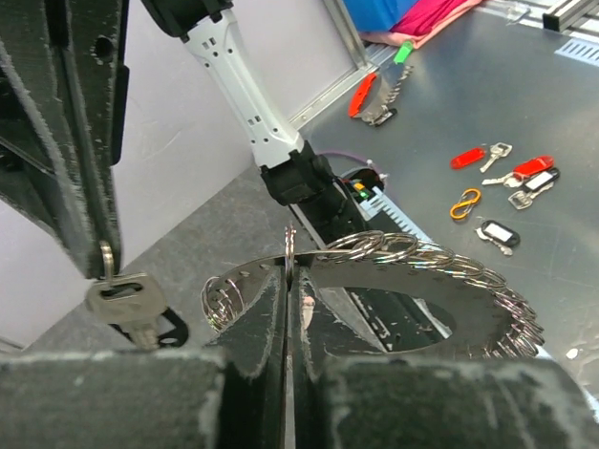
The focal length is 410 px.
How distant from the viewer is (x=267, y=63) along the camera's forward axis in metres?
0.805

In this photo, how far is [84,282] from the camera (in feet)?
3.041

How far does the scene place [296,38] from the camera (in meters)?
0.801

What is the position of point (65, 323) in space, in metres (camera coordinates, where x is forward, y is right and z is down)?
(0.885, -0.509, 0.215)

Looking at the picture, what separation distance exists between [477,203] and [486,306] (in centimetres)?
42.7

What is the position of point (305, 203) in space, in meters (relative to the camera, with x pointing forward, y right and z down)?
(0.608, 0.008, -0.031)

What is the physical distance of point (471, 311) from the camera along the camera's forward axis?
158mm

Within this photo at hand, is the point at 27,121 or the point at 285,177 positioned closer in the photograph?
the point at 27,121

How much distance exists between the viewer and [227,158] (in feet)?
2.907

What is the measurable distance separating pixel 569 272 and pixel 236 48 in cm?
44.9

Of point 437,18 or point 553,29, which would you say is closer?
point 553,29

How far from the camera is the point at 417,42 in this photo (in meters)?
0.802

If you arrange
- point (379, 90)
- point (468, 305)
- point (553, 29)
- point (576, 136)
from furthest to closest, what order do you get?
point (379, 90)
point (553, 29)
point (576, 136)
point (468, 305)

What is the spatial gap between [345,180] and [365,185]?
43mm

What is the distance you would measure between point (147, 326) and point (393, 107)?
2.225ft

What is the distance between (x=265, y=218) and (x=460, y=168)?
340 mm

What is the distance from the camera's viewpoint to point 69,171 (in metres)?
0.133

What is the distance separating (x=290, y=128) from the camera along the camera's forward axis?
54.9 centimetres

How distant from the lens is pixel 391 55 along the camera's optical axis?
836 millimetres

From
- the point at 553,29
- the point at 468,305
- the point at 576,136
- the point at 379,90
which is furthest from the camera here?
the point at 379,90

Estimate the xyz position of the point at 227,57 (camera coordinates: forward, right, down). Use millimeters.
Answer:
(488, -85, -198)

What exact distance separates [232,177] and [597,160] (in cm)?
66.0
